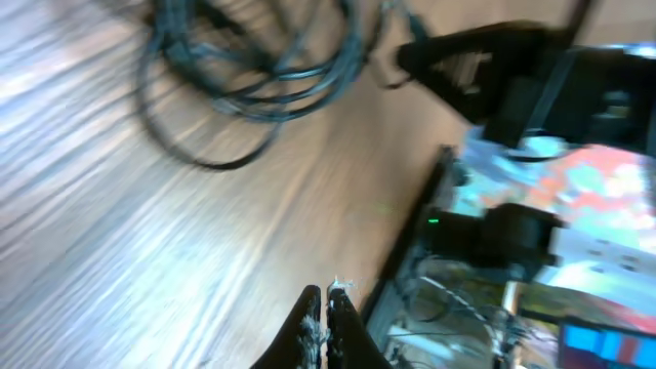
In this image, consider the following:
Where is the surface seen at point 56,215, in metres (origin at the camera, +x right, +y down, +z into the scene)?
(-0.136, 0.015, 0.164)

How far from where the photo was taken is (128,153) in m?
0.19

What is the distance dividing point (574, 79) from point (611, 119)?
33 mm

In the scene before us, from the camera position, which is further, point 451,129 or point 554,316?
point 554,316

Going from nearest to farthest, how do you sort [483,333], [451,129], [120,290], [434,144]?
1. [120,290]
2. [434,144]
3. [451,129]
4. [483,333]

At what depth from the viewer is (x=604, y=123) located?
0.672ft

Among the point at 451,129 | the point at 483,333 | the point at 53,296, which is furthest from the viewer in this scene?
the point at 483,333

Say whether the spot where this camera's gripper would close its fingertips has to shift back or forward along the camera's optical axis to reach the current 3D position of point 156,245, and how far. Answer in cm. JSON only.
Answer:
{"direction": "forward", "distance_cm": 10.9}

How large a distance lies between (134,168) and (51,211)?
1.71 inches

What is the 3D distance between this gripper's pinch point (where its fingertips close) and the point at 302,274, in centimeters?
22.7

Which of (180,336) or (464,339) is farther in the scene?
(464,339)

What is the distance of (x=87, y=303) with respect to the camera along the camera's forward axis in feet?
0.59

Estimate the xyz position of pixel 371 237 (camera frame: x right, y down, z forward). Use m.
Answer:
(0.052, 0.063, 0.404)

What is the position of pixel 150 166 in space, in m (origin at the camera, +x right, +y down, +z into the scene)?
(-0.106, -0.011, 0.196)

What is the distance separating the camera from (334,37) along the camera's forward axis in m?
0.31

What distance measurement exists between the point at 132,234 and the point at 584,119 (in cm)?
28.5

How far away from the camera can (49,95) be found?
0.16m

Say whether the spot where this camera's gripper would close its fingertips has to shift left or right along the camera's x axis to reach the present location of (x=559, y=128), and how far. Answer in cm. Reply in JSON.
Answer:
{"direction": "right", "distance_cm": 15.3}

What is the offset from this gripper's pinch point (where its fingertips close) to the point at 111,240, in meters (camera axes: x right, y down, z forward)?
(-0.121, -0.003, 0.090)

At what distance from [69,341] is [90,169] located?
92mm

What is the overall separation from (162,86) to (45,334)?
144 millimetres

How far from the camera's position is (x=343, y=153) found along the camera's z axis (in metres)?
0.34

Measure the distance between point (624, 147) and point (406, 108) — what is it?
25.1 centimetres

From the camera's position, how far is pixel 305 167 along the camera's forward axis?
300mm

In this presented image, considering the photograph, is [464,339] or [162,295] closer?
[162,295]

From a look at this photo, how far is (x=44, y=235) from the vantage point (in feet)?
0.53

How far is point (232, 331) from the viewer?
259 millimetres
